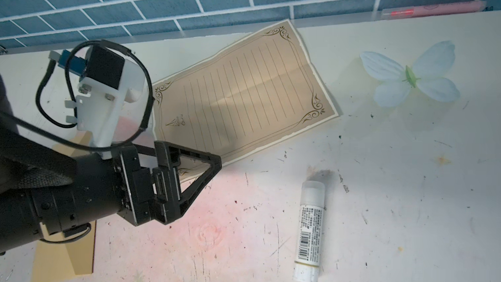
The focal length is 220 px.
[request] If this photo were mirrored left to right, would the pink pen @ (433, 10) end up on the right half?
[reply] No
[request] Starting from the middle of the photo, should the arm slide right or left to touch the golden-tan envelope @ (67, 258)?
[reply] Left
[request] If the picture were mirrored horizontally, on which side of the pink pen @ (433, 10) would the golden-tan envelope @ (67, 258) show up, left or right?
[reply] Right
